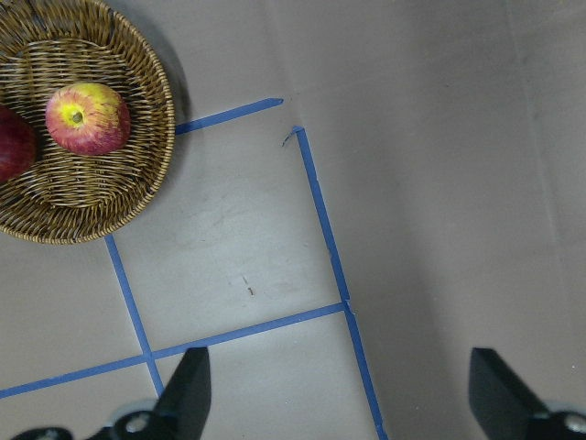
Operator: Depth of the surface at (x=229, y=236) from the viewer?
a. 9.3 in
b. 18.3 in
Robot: b
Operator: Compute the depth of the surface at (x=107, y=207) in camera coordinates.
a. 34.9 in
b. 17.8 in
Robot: b
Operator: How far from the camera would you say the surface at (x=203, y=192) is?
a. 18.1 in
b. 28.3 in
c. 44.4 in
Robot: a
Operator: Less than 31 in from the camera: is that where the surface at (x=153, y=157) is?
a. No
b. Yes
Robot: b
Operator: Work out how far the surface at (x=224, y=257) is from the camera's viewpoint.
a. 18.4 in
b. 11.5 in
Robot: a
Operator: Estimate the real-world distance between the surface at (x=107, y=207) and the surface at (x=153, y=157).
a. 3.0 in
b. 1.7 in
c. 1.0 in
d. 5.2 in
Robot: a
